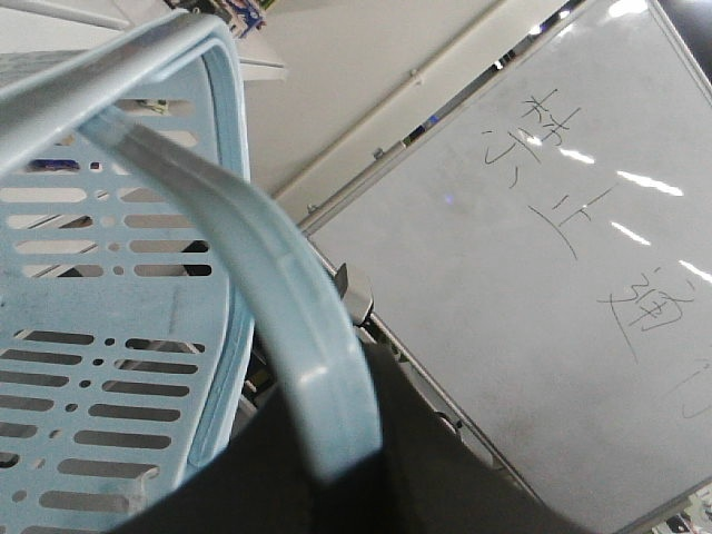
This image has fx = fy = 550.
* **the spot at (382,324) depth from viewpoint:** 133 centimeters
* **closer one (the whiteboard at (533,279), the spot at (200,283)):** the spot at (200,283)
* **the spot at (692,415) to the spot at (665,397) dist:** 8 centimeters
